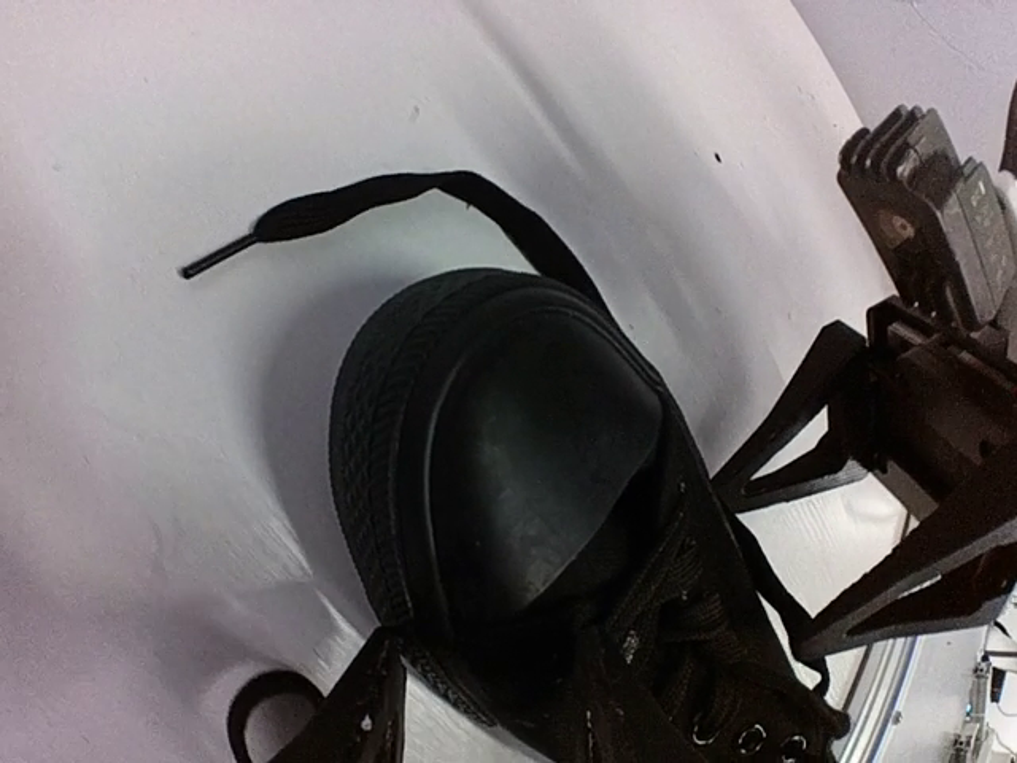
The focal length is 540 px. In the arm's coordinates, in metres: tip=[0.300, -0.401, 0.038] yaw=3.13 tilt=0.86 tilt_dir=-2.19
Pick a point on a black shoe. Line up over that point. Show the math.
Black shoe: at (563, 576)
Spot straight below the gripper: (496, 645)
Error right in the image ≈ 0.003 m
Error up in the image ≈ 0.015 m
Image right, in the arm's axes = (cos(yaw), sin(yaw)) = (cos(3.13), sin(3.13)) = (-1.000, 0.012)
Image up, in the arm's axes = (-sin(yaw), cos(yaw)) = (-0.012, -1.000)
Move = error right × image right + error up × image up = 0.003 × (-1.000, 0.012) + 0.015 × (-0.012, -1.000) = (-0.003, -0.015) m
Goal = tip + move = (0.300, -0.401) + (-0.003, -0.015) = (0.297, -0.416) m
Distance to move = √((-0.003)² + (-0.015)²) = 0.015 m
Lined up before the move (within 0.02 m)? 0.015 < 0.02, so yes
